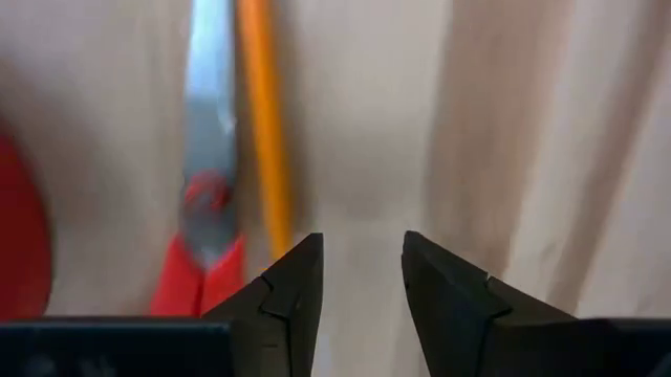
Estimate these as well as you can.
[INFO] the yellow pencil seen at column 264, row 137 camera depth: 9.8 cm
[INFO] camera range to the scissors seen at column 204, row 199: 9.9 cm
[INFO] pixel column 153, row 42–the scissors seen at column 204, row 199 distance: 4.5 cm
